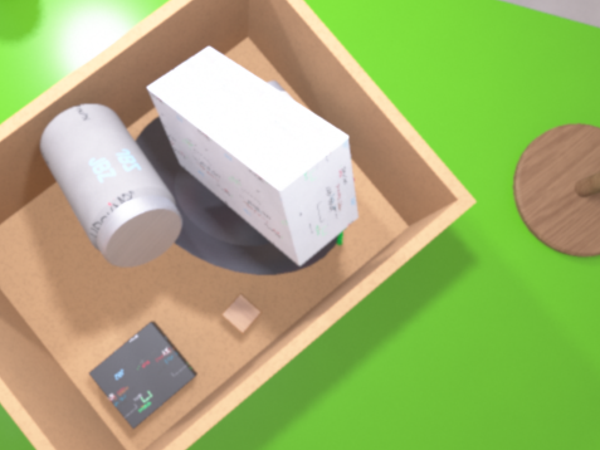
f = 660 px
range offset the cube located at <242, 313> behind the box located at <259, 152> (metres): 0.208
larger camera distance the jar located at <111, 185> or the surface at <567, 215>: surface at <567, 215>
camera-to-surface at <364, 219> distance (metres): 0.723
